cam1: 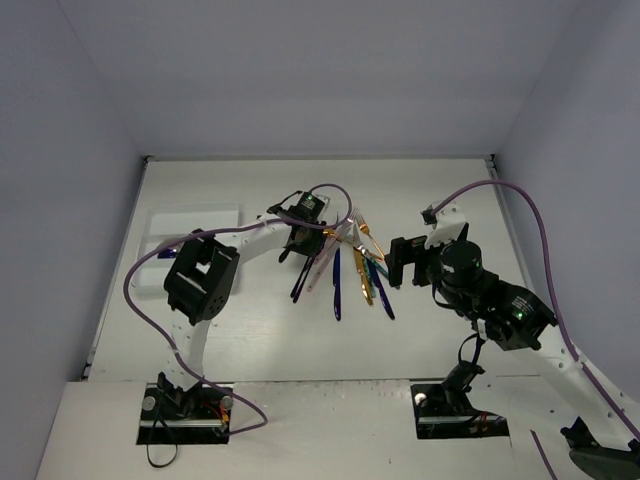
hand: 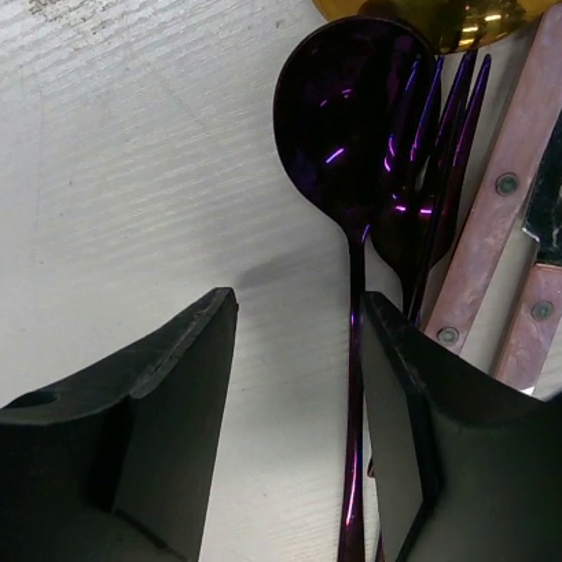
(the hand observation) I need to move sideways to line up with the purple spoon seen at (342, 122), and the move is 1 cm right.
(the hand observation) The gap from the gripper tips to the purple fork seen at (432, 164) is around 5 cm.
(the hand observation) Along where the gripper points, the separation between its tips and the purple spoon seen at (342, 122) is 2 cm.
